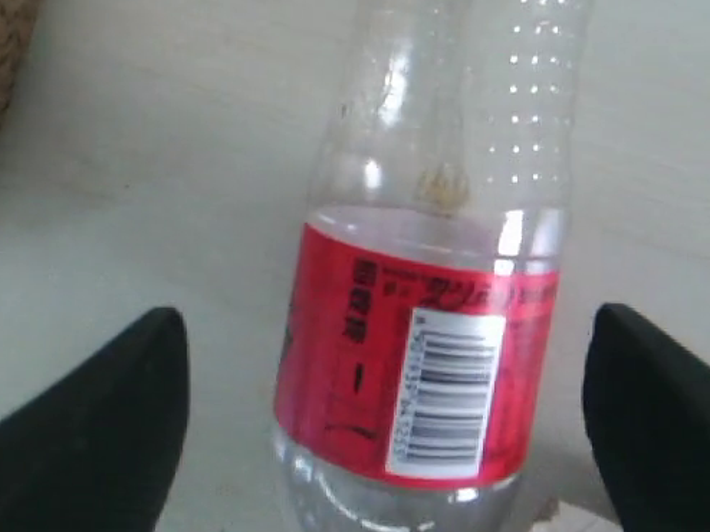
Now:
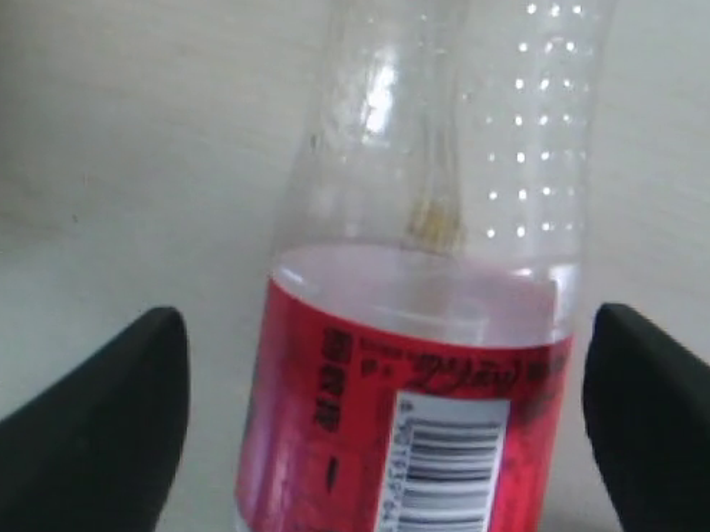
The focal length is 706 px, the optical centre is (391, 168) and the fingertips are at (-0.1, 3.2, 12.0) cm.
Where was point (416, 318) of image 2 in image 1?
[429, 249]
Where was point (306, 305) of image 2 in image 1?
[338, 241]
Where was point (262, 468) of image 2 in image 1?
[299, 377]
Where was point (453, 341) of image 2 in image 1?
[459, 267]
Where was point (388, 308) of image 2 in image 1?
[406, 241]
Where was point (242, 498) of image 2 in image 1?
[280, 410]
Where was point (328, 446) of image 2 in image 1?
[356, 355]
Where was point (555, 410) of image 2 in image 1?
[544, 332]
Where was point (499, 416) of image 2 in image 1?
[496, 331]
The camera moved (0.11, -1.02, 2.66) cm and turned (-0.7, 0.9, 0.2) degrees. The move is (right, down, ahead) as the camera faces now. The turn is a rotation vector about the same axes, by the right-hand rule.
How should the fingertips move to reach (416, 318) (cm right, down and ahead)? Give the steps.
Match in image 1: (429, 249)
Lens distortion: small
Without the rotation = (429, 249) rotated by (0.7, -0.9, -0.2) degrees = (418, 240)
Parallax in y = 240 - 318 = -78 px
Pixels from centre = 240 - 168 = 72 px
Depth = (focal length * move down - pixels from centre * move ahead) / parallax = (706 * (-1.02) - 72 * 2.66) / (-78) = (-720.12 - 191.52) / (-78) = -911.64 / (-78) = 11.7 cm
Right of the camera = (x - centre x) * depth / focal length = (416 - 391) * 11.7 / 706 = 0.4 cm
Down from the camera = (y - centre y) * depth / focal length = (318 - 168) * 11.7 / 706 = 2.5 cm
Offset = (right, down, depth) - fingertips = (0.4, 2.5, 11.7) - (-0.1, 3.2, 12.0) = (0.5, -0.7, -0.3) cm
Between the fingers? yes
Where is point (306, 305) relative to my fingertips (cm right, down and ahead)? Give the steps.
Match in image 1: (338, 241)
Lens distortion: small
Without the rotation = (338, 241) rotated by (0.7, -0.9, -0.2) degrees = (327, 233)
Parallax in y = 233 - 305 = -72 px
Pixels from centre = 233 - 168 = 65 px
Depth = (focal length * move down - pixels from centre * move ahead) / parallax = (706 * (-1.02) - 65 * 2.66) / (-72) = (-720.12 - 172.9) / (-72) = -893.02 / (-72) = 12.4 cm
Right of the camera = (x - centre x) * depth / focal length = (306 - 391) * 12.4 / 706 = -1.5 cm
Down from the camera = (y - centre y) * depth / focal length = (305 - 168) * 12.4 / 706 = 2.4 cm
Offset = (right, down, depth) - fingertips = (-1.5, 2.4, 12.4) - (-0.1, 3.2, 12.0) = (-1.4, -0.8, 0.4) cm
Between the fingers? maybe
